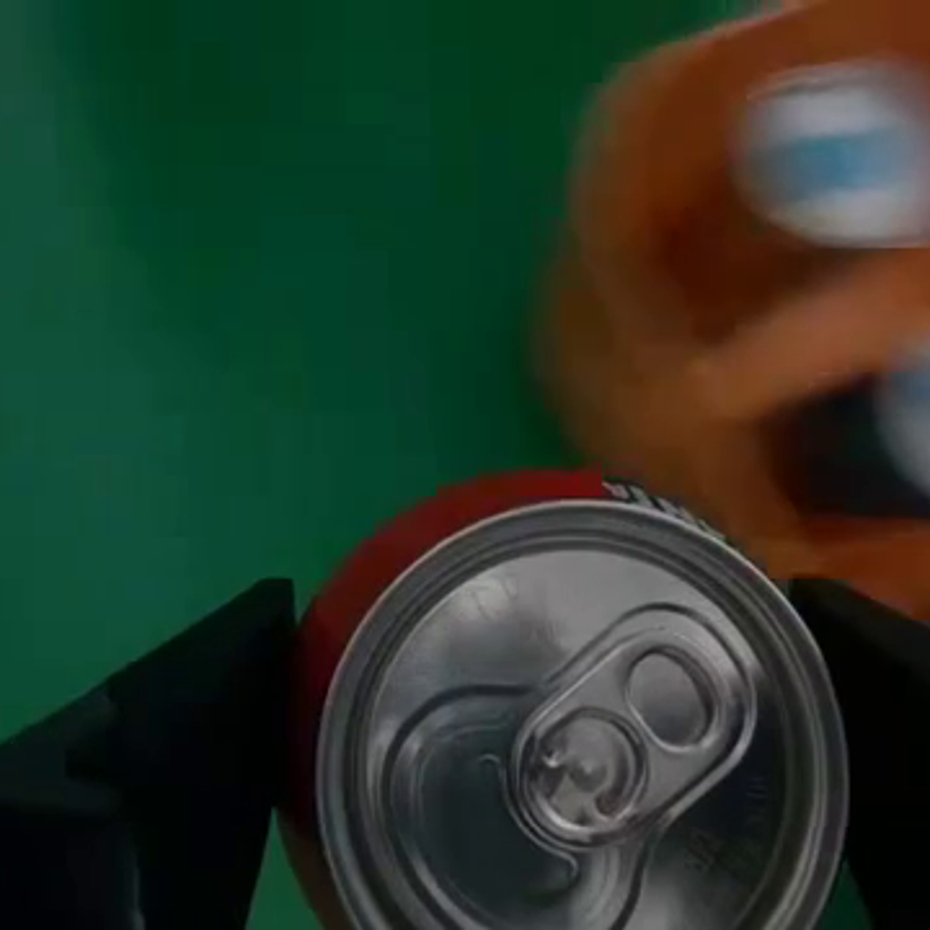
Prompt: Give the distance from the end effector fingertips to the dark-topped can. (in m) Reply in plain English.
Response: I'd put it at 0.027 m.

